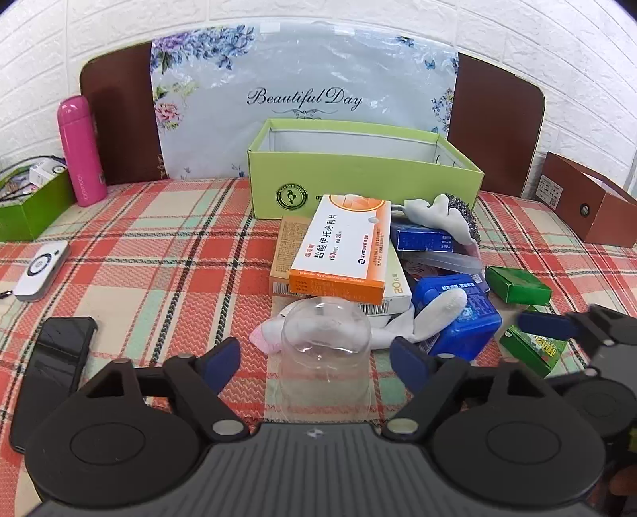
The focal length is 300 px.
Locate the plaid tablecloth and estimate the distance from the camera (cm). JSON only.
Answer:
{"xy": [159, 247], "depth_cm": 30.4}

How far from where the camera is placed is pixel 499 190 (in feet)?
1.593

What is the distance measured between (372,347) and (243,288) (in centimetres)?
12.9

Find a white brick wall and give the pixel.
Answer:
[557, 35]

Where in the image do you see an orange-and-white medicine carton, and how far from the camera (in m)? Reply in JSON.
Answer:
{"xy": [344, 247], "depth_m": 0.216}

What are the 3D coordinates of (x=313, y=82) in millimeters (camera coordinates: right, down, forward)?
(-2, -273, 372)

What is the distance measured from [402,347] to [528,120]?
544mm

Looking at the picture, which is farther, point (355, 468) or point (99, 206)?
point (99, 206)

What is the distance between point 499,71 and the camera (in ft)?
1.118

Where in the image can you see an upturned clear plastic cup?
(325,350)

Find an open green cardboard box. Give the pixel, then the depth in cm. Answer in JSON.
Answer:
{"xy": [358, 175], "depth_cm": 30.9}

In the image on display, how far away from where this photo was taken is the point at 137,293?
0.250m

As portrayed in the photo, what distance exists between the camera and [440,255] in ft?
0.804

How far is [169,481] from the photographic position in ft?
0.129

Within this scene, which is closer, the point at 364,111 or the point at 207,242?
the point at 207,242

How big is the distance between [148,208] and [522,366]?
440mm

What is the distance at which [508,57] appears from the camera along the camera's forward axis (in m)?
0.335

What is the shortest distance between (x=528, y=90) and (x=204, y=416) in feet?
2.029

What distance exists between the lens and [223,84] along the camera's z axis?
36.2 cm

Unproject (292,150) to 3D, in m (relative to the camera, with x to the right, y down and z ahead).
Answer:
(-0.034, -0.185, 0.434)

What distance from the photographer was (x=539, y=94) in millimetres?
354

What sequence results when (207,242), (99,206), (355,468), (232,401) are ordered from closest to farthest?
(355,468), (232,401), (207,242), (99,206)
